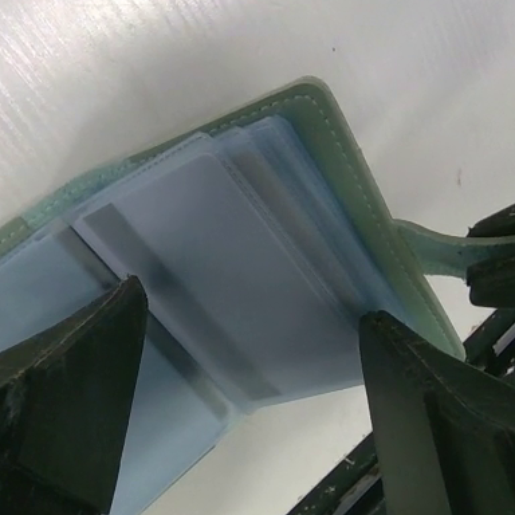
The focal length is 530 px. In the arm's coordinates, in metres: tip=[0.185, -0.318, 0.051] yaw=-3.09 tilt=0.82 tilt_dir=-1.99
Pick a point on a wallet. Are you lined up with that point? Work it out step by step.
Wallet: pixel (255, 213)
Spot straight below the gripper: (246, 321)
Gap right in the picture ≈ -0.003 m
Gap up in the picture ≈ 0.032 m
Picture right, in the arm's axes = (cos(yaw), sin(yaw)) = (cos(-3.09), sin(-3.09)) = (-0.999, -0.052)
Picture up, in the arm's axes = (-sin(yaw), cos(yaw)) = (0.052, -0.999)
Move = gap right * picture right + gap up * picture up = -0.003 * (-0.999, -0.052) + 0.032 * (0.052, -0.999) = (0.005, -0.032) m
New position = tip + move = (0.185, -0.318) + (0.005, -0.032) = (0.190, -0.350) m
Distance to move = sqrt(0.005^2 + (-0.032)^2) = 0.032 m
Lined up (within 0.02 m)? 0.032 >= 0.02, so no
